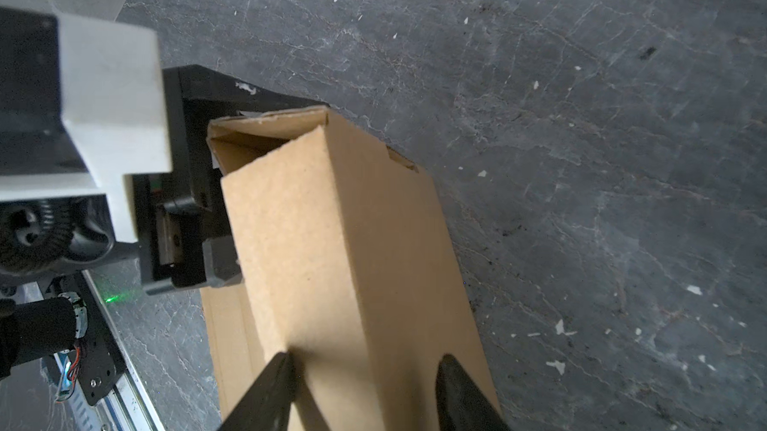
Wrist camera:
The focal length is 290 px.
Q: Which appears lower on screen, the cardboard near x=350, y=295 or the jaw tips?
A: the jaw tips
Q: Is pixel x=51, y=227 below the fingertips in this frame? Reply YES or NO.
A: NO
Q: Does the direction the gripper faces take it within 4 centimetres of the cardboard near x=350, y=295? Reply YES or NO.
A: YES
